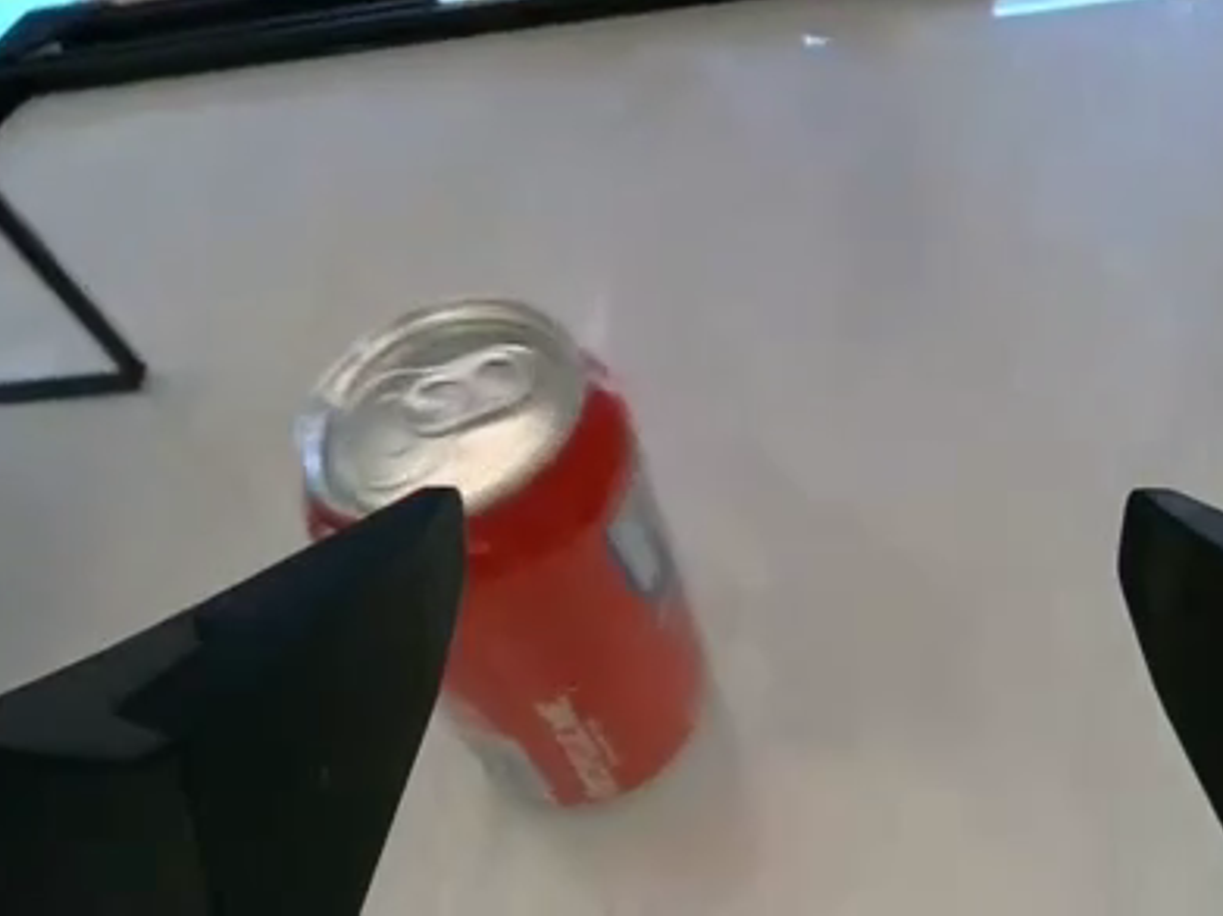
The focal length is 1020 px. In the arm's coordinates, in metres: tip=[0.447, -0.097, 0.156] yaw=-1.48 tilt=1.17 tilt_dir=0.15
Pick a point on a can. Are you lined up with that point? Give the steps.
Can: at (505, 548)
Going straight down, the gripper lands: below the picture
Offset right in the picture: about -0.045 m
Offset up in the picture: about 0.037 m
Picture right, in the arm's axes = (cos(yaw), sin(yaw)) = (cos(-1.48), sin(-1.48)) = (0.091, -0.996)
Picture up, in the arm's axes = (-sin(yaw), cos(yaw)) = (0.996, 0.091)
Move = offset right * picture right + offset up * picture up = -0.045 * (0.091, -0.996) + 0.037 * (0.996, 0.091) = (0.033, 0.048) m
Target = tip + move = (0.447, -0.097) + (0.033, 0.048) = (0.480, -0.049) m
Distance to move = sqrt(0.033^2 + 0.048^2) = 0.058 m
Lined up (within 0.02 m)? 0.058 >= 0.02, so no
